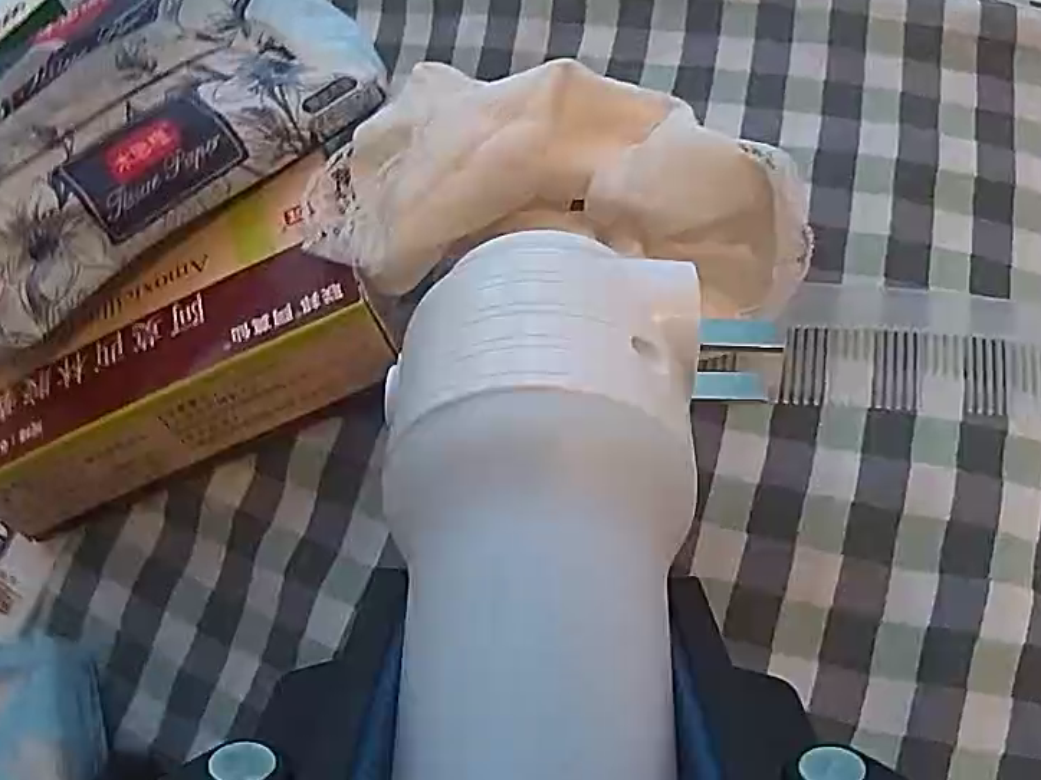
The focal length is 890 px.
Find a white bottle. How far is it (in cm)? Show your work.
Pixel: (539, 458)
Endpoints: (410, 589), (665, 595)
Size in the image = sqrt((665 - 410)**2 + (595 - 589)**2) = 255 px
Real size ~ 2.9 cm
Distance from the camera = focal length * real size / size in the image = 890 * 2.9 / 255 = 10.1 cm
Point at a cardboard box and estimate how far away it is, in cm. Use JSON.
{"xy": [229, 335], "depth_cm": 16.9}
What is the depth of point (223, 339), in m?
0.169
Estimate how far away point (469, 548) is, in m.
0.099
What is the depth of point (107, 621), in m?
0.181
